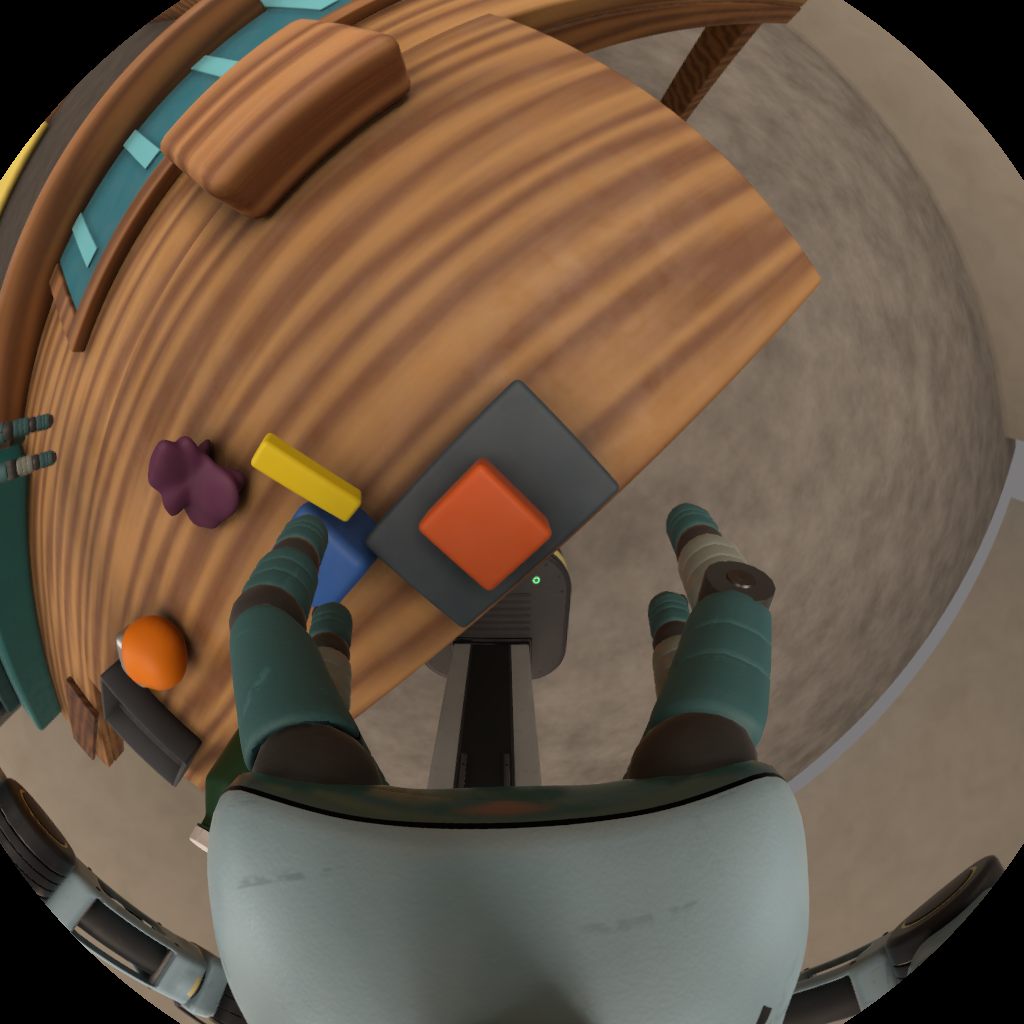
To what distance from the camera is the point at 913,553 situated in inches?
50.14

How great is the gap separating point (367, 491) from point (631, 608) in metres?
1.198

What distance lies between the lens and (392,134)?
0.562 ft

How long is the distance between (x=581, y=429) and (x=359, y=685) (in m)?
0.305

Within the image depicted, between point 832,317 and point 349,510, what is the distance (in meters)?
1.776

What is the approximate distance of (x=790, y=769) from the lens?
5.862 feet

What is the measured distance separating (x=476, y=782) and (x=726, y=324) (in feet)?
2.465

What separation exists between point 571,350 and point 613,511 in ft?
3.192

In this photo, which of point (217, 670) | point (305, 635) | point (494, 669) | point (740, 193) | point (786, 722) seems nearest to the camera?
point (305, 635)

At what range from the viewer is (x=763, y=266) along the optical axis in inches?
8.14

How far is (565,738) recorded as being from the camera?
145.8 cm

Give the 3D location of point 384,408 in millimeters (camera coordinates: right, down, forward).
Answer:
(-89, -72, 239)

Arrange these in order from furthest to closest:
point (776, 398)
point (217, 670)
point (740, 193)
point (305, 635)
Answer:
point (776, 398) > point (217, 670) > point (740, 193) > point (305, 635)

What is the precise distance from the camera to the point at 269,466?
163 mm

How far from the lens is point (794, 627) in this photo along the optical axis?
1.338 m

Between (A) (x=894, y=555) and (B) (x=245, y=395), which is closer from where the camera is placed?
(B) (x=245, y=395)

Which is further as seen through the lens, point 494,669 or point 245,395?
point 494,669

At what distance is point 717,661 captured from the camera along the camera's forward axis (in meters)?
0.048

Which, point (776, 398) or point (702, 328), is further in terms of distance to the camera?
point (776, 398)

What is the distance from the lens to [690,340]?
0.228 metres

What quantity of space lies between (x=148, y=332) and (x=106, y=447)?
0.498 feet

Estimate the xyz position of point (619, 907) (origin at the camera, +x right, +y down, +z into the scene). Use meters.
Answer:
(0.009, 0.032, 0.016)

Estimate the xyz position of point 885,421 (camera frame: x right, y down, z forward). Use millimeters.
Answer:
(1773, -430, 1058)
